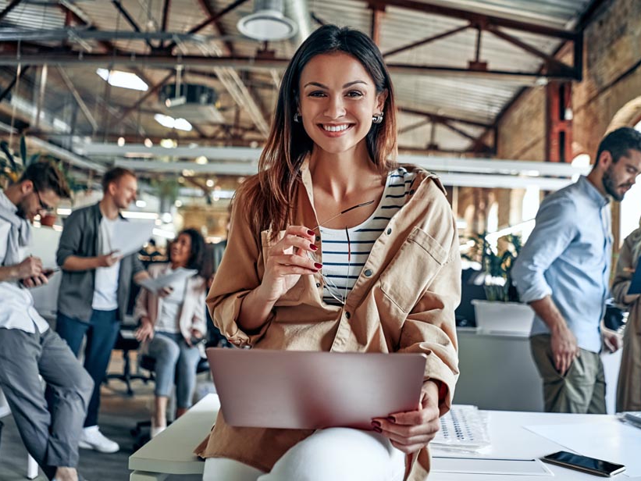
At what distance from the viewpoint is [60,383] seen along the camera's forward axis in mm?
2990

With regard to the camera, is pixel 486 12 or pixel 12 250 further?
pixel 486 12

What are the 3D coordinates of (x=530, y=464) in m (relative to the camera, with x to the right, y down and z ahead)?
(0.44, 0.48, 1.26)

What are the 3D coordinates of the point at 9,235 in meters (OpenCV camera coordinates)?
(-1.55, -0.03, 3.00)

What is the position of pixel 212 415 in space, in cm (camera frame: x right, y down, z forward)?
(-30, 48, 165)

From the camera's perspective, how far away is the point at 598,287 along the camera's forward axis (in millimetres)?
2538

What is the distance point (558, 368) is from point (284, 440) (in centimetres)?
161

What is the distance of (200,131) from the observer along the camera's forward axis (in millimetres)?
15025

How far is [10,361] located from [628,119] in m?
6.37

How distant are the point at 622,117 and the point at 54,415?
626 cm

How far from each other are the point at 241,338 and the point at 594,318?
1.79 m

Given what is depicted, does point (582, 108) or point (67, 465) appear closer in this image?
point (67, 465)

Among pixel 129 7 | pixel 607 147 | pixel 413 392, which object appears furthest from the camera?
pixel 129 7

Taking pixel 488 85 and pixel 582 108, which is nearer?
pixel 582 108

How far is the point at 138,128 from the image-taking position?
41.8ft

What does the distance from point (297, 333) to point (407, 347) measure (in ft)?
0.78

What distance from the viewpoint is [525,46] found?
7451 mm

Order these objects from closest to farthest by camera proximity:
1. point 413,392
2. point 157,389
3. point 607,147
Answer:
point 413,392 → point 607,147 → point 157,389

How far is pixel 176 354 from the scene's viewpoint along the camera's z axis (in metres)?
4.13

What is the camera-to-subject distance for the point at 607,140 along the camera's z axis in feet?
8.48

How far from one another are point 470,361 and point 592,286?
1156 millimetres

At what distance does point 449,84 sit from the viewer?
31.7ft

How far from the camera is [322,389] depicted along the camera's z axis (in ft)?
3.36
